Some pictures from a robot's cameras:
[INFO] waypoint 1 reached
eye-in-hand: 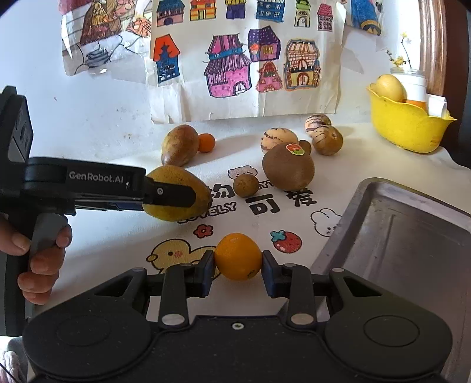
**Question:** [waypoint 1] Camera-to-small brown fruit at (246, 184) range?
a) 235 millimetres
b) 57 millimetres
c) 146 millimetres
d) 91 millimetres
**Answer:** a) 235 millimetres

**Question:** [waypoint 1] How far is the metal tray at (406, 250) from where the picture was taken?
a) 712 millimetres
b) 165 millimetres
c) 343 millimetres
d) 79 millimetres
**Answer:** b) 165 millimetres

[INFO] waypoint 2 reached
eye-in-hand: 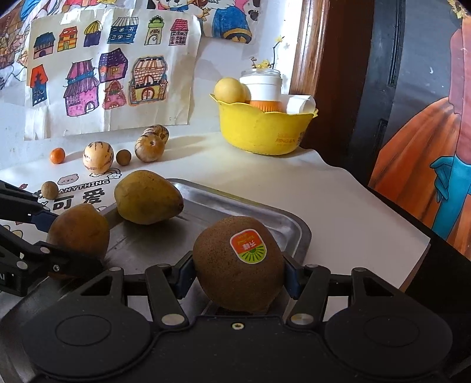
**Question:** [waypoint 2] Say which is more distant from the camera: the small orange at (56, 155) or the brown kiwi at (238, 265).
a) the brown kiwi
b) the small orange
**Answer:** b) the small orange

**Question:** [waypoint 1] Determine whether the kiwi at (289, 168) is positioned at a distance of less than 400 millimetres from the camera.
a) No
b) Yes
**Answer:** b) Yes

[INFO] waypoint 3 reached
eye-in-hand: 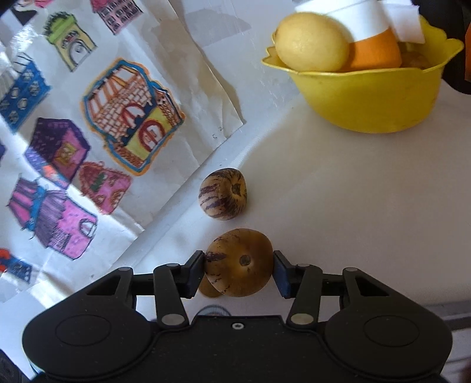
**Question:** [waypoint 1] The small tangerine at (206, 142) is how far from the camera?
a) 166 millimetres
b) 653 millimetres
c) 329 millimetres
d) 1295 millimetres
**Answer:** c) 329 millimetres

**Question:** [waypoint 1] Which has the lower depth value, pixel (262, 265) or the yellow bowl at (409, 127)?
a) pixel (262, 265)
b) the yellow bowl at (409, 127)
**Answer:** a) pixel (262, 265)

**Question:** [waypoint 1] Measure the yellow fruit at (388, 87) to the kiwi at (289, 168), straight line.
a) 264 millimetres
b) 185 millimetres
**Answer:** a) 264 millimetres

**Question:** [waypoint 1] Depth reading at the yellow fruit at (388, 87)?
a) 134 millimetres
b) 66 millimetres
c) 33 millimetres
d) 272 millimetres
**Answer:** d) 272 millimetres

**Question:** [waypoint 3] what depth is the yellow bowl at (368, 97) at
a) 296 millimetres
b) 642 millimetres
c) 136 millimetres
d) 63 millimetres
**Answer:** c) 136 millimetres

